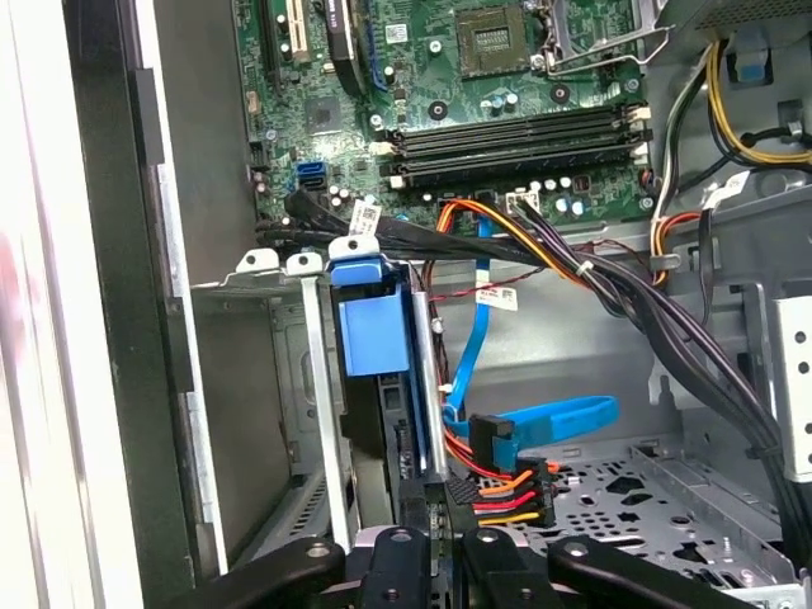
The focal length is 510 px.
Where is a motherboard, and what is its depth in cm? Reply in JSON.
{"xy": [401, 104], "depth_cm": 31.4}
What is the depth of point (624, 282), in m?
0.250
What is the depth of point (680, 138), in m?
0.312
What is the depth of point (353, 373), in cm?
17.5
